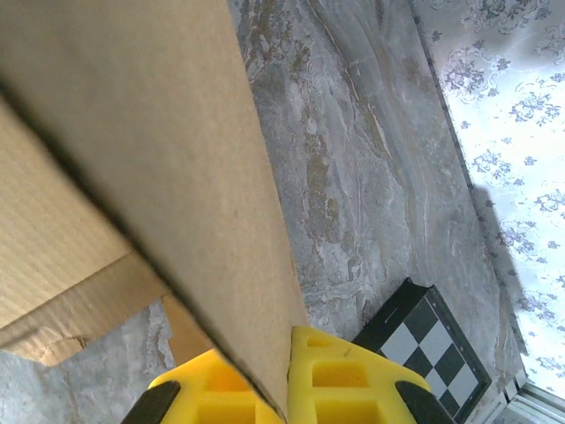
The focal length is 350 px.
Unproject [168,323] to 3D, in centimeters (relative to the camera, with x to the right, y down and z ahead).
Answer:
(-10.5, 10.1, 31.2)

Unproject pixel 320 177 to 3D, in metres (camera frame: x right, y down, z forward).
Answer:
(0.039, -0.037, 0.372)

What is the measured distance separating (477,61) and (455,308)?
1.044 ft

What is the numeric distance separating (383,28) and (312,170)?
0.19 meters

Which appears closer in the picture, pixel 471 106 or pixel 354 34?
pixel 354 34

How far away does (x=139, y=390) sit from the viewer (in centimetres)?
30.4

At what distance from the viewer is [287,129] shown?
35.3 centimetres

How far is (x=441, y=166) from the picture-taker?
0.45 meters

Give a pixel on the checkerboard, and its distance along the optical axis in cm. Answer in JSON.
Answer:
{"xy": [433, 344], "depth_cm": 40.0}

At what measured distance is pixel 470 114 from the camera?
0.43 metres

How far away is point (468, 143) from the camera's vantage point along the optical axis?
1.488ft

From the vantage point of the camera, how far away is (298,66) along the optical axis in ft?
1.16

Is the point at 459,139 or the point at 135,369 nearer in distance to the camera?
the point at 135,369

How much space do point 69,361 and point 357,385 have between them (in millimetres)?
297

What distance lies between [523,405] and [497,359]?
14.1 centimetres

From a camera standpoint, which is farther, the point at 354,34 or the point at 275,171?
the point at 354,34

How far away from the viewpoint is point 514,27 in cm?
34.5

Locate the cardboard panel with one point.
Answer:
(132,132)

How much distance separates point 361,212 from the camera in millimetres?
397
